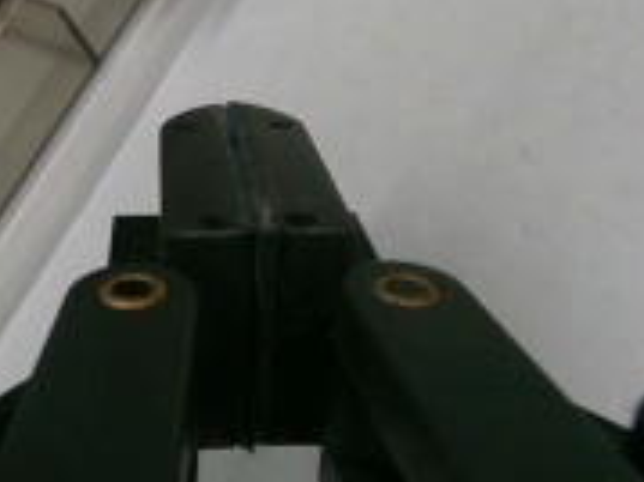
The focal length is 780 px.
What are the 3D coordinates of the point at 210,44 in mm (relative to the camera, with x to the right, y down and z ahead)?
(-21, -37, 143)

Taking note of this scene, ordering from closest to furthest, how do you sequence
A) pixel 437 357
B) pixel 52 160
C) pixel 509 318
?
pixel 437 357 → pixel 509 318 → pixel 52 160

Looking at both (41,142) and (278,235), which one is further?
(41,142)

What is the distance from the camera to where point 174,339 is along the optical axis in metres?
0.061

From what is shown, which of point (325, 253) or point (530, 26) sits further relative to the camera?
point (530, 26)

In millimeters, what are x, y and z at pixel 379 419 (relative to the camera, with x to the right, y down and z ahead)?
(4, 14, 64)

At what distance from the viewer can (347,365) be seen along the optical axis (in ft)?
0.230

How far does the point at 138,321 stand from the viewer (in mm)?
63

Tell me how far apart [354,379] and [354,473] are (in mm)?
11

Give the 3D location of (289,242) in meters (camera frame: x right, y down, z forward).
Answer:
(-0.003, 0.000, 0.074)

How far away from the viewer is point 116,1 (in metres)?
0.143

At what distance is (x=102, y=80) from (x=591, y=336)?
94 millimetres

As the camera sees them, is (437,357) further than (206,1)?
No

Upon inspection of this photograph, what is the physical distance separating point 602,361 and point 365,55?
0.201 feet

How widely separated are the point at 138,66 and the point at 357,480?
3.84 inches

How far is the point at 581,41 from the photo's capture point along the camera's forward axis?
0.429 ft

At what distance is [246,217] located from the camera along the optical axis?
0.075 meters

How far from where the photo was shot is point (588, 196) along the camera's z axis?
0.397ft

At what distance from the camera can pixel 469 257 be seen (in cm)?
12.0

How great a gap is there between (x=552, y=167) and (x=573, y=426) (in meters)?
0.073

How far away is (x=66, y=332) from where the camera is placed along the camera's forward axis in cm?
6.1

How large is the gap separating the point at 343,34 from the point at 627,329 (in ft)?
0.216

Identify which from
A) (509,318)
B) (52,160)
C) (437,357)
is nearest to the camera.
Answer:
(437,357)
